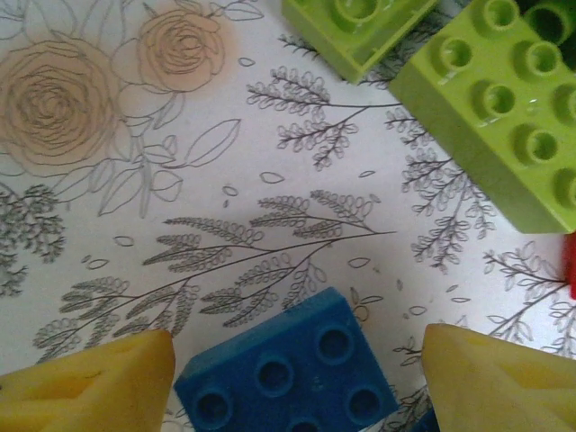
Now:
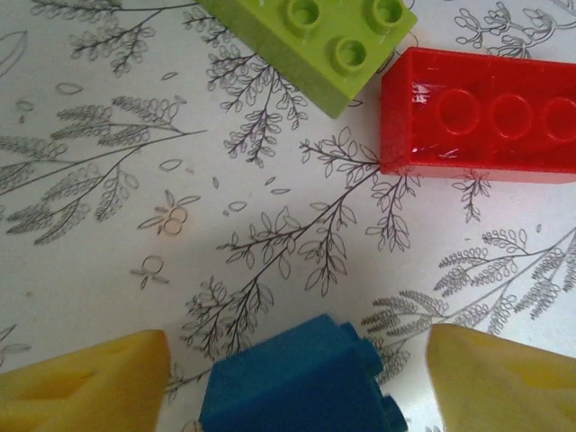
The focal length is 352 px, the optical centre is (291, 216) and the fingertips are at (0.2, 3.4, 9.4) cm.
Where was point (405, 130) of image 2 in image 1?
out of view
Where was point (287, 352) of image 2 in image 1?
out of view
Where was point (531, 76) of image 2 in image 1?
out of view
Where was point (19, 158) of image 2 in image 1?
[218, 241]
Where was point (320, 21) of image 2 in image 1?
[558, 156]
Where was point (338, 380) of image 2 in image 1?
out of view
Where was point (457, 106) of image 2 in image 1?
out of view
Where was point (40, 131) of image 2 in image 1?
[240, 217]
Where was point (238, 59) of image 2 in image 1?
[434, 163]
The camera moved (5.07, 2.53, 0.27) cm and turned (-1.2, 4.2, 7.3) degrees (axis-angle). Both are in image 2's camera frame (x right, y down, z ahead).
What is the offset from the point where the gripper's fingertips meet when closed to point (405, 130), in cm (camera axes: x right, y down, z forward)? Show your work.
In image 1: out of view, so can't triangulate
Depth by eye ≈ 9.2 cm
Right of the camera = (x - centre x) · depth / focal length = (405 - 291) · 9.2 / 352 = 3.0 cm
Down from the camera = (y - centre y) · depth / focal length = (130 - 216) · 9.2 / 352 = -2.2 cm
From the fingertips = (right, down, depth) - fingertips = (3.0, -2.2, 9.2) - (0.2, 3.4, 9.4) = (2.8, -5.6, -0.2) cm
Between the fingers? no
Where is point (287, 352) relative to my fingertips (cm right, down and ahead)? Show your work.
In image 1: out of view, so can't triangulate
Depth by eye ≈ 9.2 cm
Right of the camera = (x - centre x) · depth / focal length = (287 - 291) · 9.2 / 352 = -0.1 cm
Down from the camera = (y - centre y) · depth / focal length = (352 - 216) · 9.2 / 352 = 3.6 cm
From the fingertips = (right, down, depth) - fingertips = (-0.1, 3.6, 9.2) - (0.2, 3.4, 9.4) = (-0.3, 0.2, -0.2) cm
Between the fingers? yes
